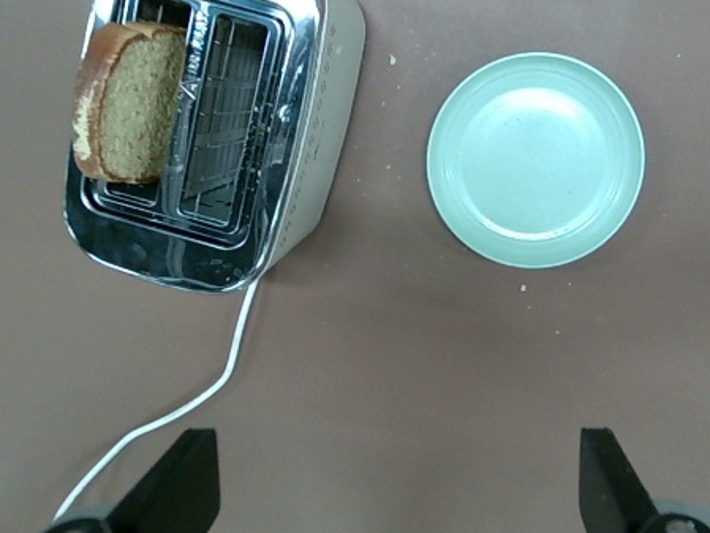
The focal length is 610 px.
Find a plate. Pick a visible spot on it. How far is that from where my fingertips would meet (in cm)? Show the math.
Where the fingertips would meet: pixel (401, 440), depth: about 16.4 cm
Plate: pixel (535, 143), depth: about 57.6 cm
Forward = object depth - fingertip depth = 57.6 - 16.4 = 41.2 cm
Right of the fingertips: about 10.0 cm
Down from the fingertips: about -12.4 cm
Straight-line distance = sqrt(forward^2 + right^2 + down^2) = sqrt(41.2^2 + 10.0^2 + (-12.4)^2) = 44.2 cm
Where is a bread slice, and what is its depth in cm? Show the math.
Pixel: (135, 60)
Edge pixels: (110, 181), (139, 22)
Span in the image = sqrt((139 - 110)^2 + (181 - 22)^2) = 162 px
Actual span: about 10.2 cm
Depth = focal length * actual span / span in the image = 610 * 10.2 / 162 = 38.4 cm
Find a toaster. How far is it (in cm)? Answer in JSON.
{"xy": [274, 32], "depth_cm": 39.4}
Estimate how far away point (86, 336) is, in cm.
63.6
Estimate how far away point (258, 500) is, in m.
0.664
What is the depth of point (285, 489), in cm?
66.1
